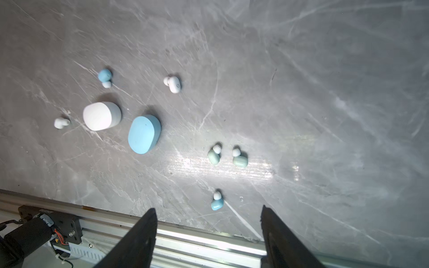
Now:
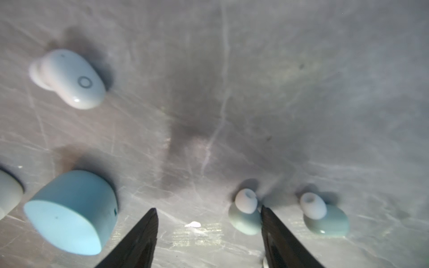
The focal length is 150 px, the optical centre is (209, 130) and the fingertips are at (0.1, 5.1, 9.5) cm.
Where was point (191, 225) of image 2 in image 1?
[186, 160]
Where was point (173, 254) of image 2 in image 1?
[169, 182]
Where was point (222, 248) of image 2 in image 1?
[195, 182]
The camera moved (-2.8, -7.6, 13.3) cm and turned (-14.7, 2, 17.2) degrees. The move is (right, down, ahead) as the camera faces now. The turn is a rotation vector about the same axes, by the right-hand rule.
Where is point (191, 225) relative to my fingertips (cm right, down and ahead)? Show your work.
Match in image 1: (186, 160)
Lens distortion: small
With the camera's turn undone = (186, 160) rotated by (14.7, -2, -17.2) degrees = (185, 128)
Disparity in y = 128 - 225 = -97 px
Pixels from centre = 128 - 130 = -2 px
Depth = (focal length * move down - pixels from centre * move ahead) / disparity = (150 * (-7.6) - (-2) * 13.3) / (-97) = (-1140 - (-26.6)) / (-97) = -1113.4 / (-97) = 11.5 cm
Right of the camera ≈ -1.4 cm
Down from the camera ≈ 6.8 cm
Offset = (right, down, depth) - fingertips = (-1.4, 6.8, 11.5) - (0.1, 5.1, 9.5) = (-1.5, 1.7, 2.0) cm
Between the fingers? no
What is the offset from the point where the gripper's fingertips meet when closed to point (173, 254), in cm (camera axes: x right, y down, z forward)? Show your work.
Match in image 1: (169, 182)
Lens distortion: small
With the camera's turn undone = (169, 182) rotated by (14.7, -2, -17.2) degrees = (177, 152)
Disparity in y = 152 - 254 = -102 px
Pixels from centre = 152 - 130 = 22 px
Depth = (focal length * move down - pixels from centre * move ahead) / disparity = (150 * (-7.6) - 22 * 13.3) / (-102) = (-1140 - 292.6) / (-102) = -1432.6 / (-102) = 14.0 cm
Right of the camera ≈ -3.3 cm
Down from the camera ≈ 10.7 cm
Offset = (right, down, depth) - fingertips = (-3.3, 10.7, 14.0) - (0.1, 5.1, 9.5) = (-3.4, 5.6, 4.5) cm
Between the fingers? no
